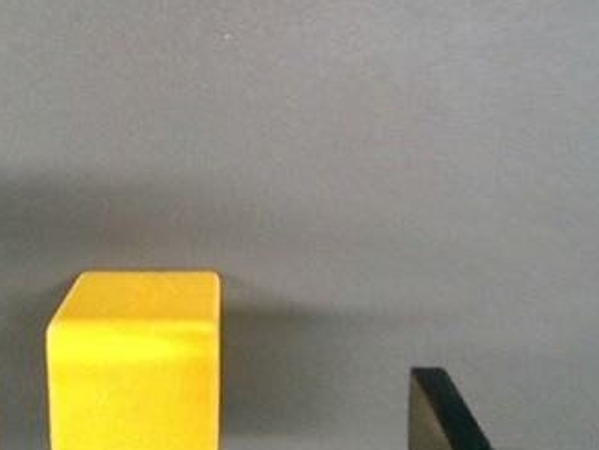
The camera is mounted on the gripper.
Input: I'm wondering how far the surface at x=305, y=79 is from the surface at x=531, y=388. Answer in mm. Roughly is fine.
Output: 146 millimeters
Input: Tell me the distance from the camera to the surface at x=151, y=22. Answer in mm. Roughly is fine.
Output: 240 millimeters
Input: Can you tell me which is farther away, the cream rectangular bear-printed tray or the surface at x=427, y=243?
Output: not visible
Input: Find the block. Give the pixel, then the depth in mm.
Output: x=133, y=375, 197 millimeters
